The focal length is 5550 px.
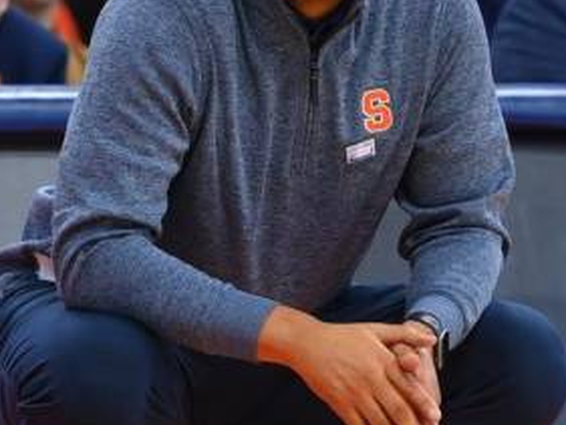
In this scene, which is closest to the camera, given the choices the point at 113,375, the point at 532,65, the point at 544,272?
the point at 113,375

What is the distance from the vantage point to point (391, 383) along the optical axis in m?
6.85

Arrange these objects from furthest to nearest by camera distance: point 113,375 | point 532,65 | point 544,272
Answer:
point 532,65
point 544,272
point 113,375

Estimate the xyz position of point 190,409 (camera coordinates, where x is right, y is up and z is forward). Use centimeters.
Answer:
(-12, -26, 727)

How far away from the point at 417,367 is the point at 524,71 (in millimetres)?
4697

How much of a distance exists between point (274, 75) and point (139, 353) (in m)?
0.49

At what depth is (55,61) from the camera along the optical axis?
39.6 ft

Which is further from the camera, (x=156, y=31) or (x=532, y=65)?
(x=532, y=65)

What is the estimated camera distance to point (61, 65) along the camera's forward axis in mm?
12067

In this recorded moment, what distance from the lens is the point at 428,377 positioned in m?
6.89

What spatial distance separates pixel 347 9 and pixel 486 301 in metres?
0.43

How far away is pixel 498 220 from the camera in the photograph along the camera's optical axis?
7513mm

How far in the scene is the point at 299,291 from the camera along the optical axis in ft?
24.4

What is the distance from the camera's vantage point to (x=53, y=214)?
23.8 feet

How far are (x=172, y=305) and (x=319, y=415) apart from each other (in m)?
0.50

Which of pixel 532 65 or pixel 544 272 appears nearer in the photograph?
pixel 544 272

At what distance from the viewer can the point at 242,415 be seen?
7.34 m

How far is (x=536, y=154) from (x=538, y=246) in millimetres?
180

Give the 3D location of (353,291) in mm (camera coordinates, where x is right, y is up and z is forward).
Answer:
(97, -108, 7644)

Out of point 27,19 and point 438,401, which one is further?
point 27,19

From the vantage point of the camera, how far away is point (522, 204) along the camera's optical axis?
9.12 meters

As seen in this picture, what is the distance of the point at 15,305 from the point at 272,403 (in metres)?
0.37

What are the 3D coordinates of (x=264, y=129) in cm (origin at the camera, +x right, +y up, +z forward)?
(-2, 11, 722)
